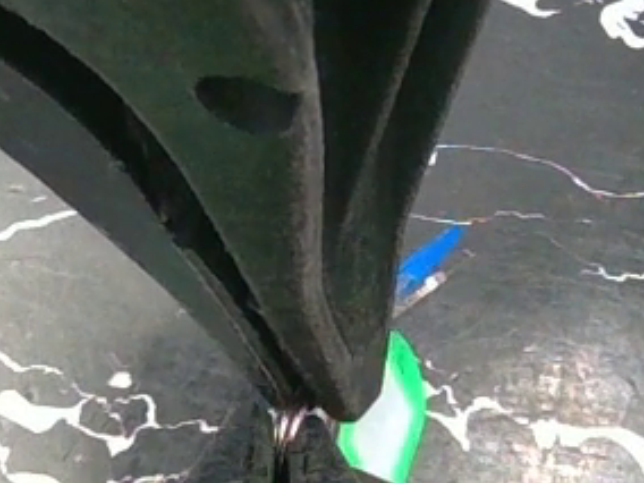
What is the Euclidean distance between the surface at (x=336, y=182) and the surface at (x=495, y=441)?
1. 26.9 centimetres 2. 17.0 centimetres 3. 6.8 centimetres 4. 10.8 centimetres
4

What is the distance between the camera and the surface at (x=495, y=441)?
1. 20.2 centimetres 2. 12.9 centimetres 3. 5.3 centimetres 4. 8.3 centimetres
1

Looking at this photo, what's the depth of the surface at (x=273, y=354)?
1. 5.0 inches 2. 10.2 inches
1

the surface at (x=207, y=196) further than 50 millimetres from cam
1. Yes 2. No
1

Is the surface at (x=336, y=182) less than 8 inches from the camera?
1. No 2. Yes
2

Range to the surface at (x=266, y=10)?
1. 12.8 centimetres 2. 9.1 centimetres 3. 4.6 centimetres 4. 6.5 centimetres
4

